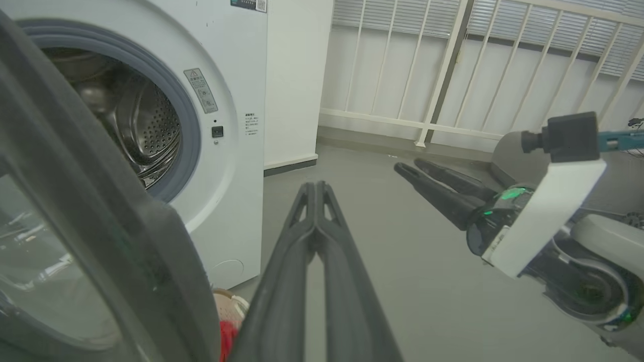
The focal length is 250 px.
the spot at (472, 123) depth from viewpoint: 184.3 centimeters.
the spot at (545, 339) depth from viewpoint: 68.4 centimeters.
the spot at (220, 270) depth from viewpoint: 63.5 centimeters.
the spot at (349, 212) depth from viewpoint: 113.3 centimeters.
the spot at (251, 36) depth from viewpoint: 44.0 centimeters.
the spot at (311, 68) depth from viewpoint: 122.6 centimeters.
